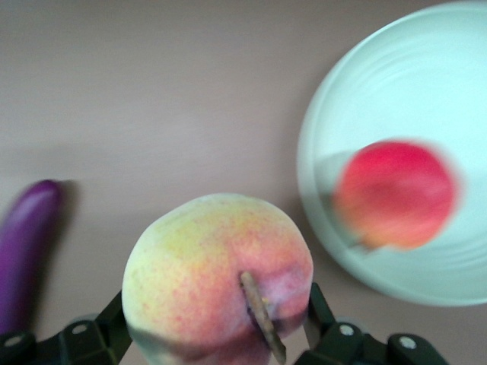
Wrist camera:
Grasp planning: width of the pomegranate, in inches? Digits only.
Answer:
2.9
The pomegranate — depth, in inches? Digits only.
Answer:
7.4
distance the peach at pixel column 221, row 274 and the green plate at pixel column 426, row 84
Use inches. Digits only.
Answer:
9.5
